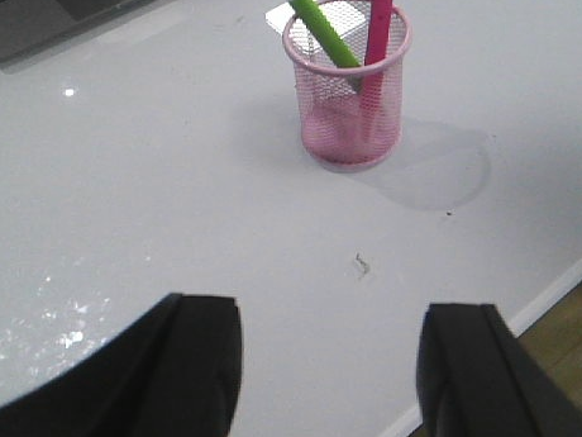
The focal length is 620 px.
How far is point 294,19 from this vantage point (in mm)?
441

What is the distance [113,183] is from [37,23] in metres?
0.227

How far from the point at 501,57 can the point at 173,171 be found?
0.986ft

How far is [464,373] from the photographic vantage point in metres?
0.092

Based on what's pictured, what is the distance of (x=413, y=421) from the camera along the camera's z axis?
0.360 m

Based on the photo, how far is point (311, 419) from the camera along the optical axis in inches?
14.46

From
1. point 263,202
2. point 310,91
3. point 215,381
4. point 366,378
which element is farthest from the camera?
point 263,202

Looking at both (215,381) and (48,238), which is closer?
(215,381)

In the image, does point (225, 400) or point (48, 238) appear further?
point (48, 238)

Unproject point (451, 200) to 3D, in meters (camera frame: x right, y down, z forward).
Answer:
(0.118, -0.013, 0.449)

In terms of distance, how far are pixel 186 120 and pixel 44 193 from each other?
0.405 feet

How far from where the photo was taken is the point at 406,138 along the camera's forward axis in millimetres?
490

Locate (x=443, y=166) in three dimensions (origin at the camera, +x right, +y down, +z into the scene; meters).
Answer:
(0.117, -0.040, 0.470)

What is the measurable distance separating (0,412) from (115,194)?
0.422 m

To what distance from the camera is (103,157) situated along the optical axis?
51.4 centimetres

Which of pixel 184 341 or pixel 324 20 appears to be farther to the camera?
pixel 324 20

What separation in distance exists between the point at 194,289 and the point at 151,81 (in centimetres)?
22.5

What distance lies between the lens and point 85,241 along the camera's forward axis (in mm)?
465

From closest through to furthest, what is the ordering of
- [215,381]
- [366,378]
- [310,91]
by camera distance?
[215,381] → [366,378] → [310,91]

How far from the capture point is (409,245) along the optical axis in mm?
431

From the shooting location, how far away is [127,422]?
0.083m

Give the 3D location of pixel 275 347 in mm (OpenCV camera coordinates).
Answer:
(-10, 81, 397)

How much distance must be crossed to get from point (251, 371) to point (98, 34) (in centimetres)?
38.9
